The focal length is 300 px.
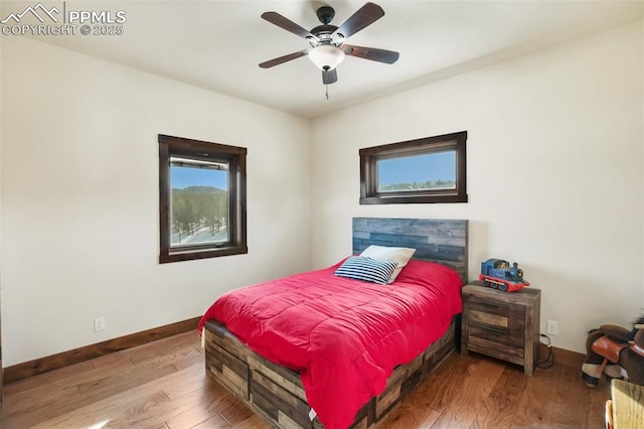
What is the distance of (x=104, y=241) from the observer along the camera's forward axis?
106 inches

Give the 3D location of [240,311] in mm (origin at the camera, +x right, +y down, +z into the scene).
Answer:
(-558, 669, 2072)

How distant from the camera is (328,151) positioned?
4219 millimetres

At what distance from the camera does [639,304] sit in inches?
85.6

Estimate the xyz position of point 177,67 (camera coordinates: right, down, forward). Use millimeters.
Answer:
(-1356, -1375, 2824)

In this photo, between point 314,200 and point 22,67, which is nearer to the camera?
point 22,67

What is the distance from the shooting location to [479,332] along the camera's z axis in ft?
8.27

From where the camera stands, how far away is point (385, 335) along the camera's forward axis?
1.83 metres

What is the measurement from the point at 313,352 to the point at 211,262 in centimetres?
224

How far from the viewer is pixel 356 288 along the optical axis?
2480 mm

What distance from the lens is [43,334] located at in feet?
7.89

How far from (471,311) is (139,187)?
324 cm

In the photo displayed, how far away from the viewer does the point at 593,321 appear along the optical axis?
92.2 inches

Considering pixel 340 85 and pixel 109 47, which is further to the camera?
pixel 340 85

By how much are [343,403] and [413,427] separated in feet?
2.11

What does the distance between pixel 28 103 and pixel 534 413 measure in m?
4.21

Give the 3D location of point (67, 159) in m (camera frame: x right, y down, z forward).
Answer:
(-2.12, -0.46, 2.51)

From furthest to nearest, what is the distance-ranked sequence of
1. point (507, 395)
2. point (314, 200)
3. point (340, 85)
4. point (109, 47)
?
point (314, 200)
point (340, 85)
point (109, 47)
point (507, 395)

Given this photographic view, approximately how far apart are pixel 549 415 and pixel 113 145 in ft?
12.8

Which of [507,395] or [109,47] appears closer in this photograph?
[507,395]

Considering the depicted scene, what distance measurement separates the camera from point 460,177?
3.03 metres

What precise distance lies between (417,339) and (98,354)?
271cm

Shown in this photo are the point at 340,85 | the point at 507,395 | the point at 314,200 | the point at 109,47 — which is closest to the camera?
the point at 507,395
